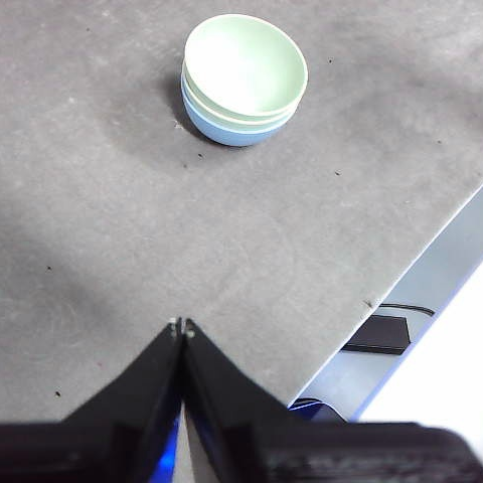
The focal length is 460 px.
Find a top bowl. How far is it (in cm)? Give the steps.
Position in the image: (247, 67)
Endpoints: (185, 66), (306, 66)
Apparent size = 306 - 185 = 121 px
Physical size ≈ 13.7 cm
Distance from the camera = focal length × physical size / apparent size = 460 × 13.7 / 121 = 52.1 cm
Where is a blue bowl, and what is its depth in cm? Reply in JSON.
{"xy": [228, 136], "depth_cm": 52.2}
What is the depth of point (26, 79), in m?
0.57
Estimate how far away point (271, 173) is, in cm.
54.5
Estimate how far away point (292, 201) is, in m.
0.53
